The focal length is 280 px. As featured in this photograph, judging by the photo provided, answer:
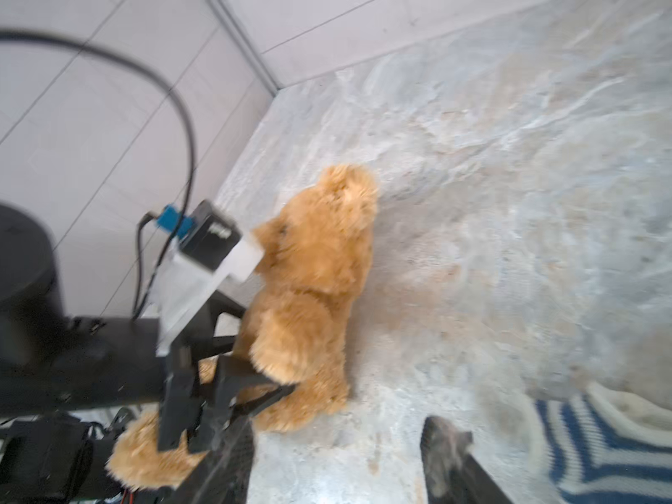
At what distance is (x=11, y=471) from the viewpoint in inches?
10.61

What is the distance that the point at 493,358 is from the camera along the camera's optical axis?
0.759 ft

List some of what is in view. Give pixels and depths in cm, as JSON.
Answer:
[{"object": "striped shirt", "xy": [642, 454], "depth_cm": 15.9}, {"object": "teddy bear", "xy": [318, 270], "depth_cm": 23.4}]

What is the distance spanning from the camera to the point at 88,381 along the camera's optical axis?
17.4cm

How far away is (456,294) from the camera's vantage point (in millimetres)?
272

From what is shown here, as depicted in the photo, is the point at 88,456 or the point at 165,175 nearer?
the point at 88,456

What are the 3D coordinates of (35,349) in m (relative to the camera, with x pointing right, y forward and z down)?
(-0.173, 0.156, 0.052)

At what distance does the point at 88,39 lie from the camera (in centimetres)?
53.5

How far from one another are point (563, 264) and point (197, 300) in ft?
0.955

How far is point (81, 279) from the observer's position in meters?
0.555

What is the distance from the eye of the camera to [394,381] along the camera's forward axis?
0.858 feet

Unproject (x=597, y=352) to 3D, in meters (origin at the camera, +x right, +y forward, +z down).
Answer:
(0.188, 0.202, 0.068)

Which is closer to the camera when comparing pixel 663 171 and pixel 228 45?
pixel 663 171

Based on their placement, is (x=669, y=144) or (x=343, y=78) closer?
(x=669, y=144)

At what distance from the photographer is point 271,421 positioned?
9.26 inches

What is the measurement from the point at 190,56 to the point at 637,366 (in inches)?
33.48

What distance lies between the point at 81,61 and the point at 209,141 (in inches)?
9.49

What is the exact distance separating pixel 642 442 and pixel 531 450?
0.058m
